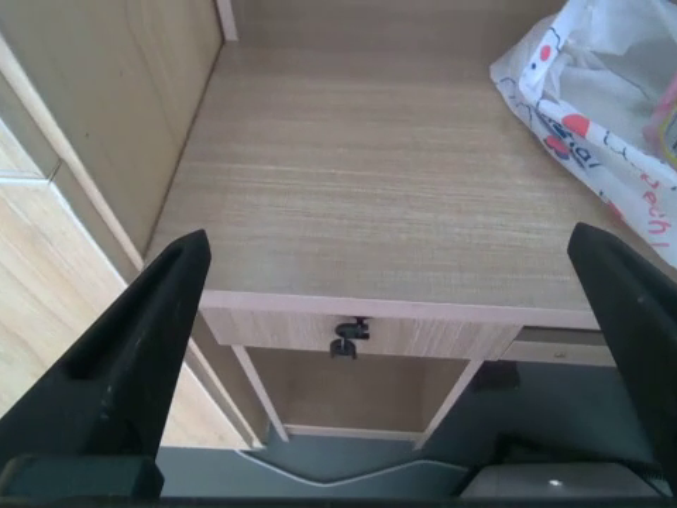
Query: How much depth separates pixel (x=30, y=301) from pixel (x=421, y=436)? Give it in millimeters. Just the number.
Result: 496
Query: Estimate the camera's range to pixel (x=518, y=61). Give it in millimeters. Just the number.
Result: 462
Query: Quick one: pixel (x=248, y=133) nearer the lens than pixel (x=124, y=418)?
Result: nope
Query: What is the distance between the camera and pixel (x=518, y=185)? Give it in millimeters. Just the number.
Result: 420
Query: For this image, determine the depth of pixel (x=203, y=64). Give it in millimeters. Just the number.
Result: 480
Query: Report the point-to-point distance between pixel (x=421, y=436) and pixel (x=124, y=418). Give it in millimeters. Just the number.
Result: 897
